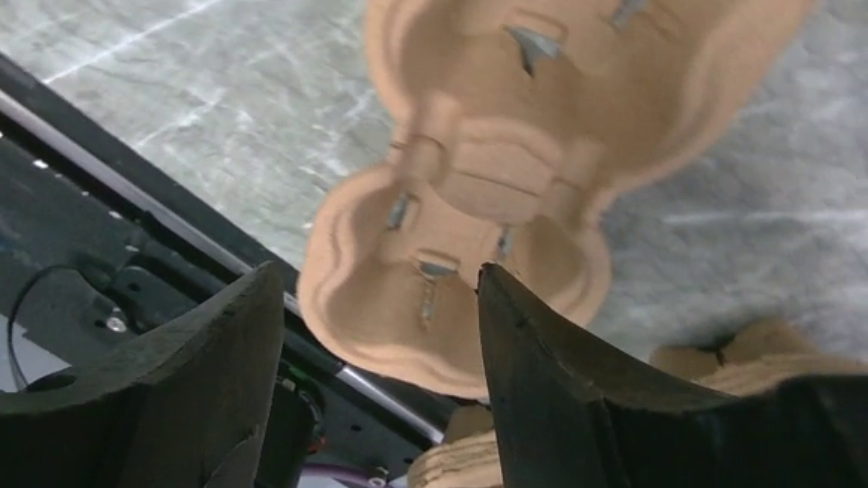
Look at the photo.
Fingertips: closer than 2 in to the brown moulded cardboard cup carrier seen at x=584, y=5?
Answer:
no
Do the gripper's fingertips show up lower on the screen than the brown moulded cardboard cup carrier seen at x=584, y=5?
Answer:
yes
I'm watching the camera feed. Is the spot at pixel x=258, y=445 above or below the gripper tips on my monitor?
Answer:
below
